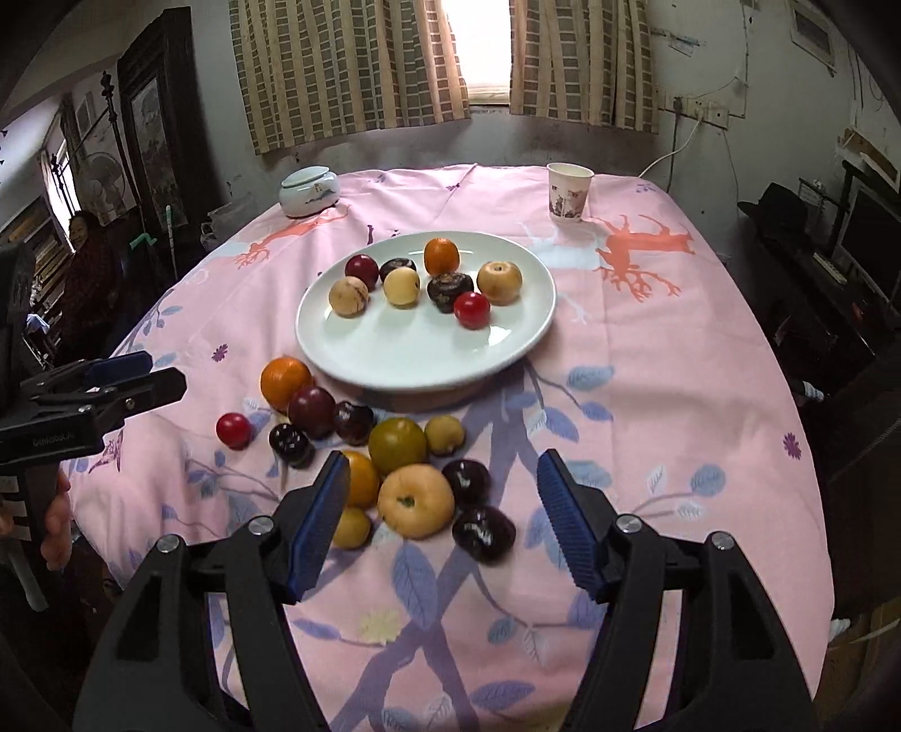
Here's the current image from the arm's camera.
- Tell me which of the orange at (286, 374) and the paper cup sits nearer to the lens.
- The orange
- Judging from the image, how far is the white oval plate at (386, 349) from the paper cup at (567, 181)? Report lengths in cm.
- Roughly 35.6 centimeters
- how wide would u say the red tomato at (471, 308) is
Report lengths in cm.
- Roughly 3.3 centimeters
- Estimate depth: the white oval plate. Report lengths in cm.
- Roughly 31.3 centimeters
